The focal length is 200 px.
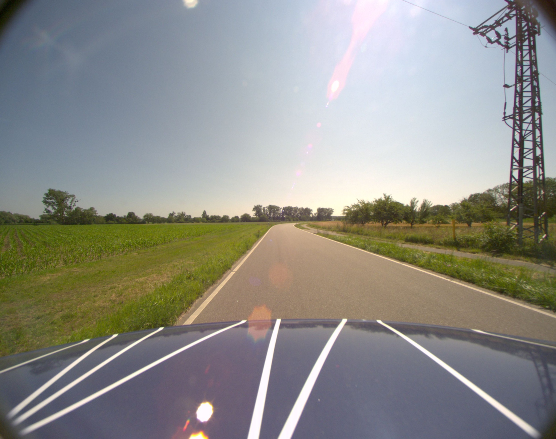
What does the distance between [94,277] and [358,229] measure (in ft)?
73.6

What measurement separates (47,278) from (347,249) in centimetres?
1379

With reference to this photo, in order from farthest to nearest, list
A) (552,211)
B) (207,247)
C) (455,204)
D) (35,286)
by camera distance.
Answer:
1. (552,211)
2. (455,204)
3. (207,247)
4. (35,286)

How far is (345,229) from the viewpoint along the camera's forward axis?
26.1 meters

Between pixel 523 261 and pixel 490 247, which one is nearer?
pixel 523 261

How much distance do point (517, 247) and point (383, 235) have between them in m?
9.82

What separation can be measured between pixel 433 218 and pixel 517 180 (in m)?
26.1

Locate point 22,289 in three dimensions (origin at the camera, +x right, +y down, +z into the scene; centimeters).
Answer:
(-896, 236, 683)

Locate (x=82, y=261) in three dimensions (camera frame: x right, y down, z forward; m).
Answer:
(-11.83, 2.39, 11.77)

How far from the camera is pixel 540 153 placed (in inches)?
371

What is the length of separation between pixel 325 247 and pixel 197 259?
826cm

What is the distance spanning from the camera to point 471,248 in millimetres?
11327

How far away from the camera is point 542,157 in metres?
9.69

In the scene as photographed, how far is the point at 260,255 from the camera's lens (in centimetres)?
955

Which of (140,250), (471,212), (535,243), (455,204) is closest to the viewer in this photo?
(535,243)

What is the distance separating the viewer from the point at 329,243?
14119 millimetres

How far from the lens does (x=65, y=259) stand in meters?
11.6

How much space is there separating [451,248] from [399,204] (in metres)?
23.3

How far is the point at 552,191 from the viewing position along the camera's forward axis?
57.5 m

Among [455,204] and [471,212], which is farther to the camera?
[455,204]

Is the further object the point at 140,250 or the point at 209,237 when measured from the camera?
the point at 209,237

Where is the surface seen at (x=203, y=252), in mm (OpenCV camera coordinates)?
(-5821, 2382, 14996)

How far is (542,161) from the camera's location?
9705 millimetres
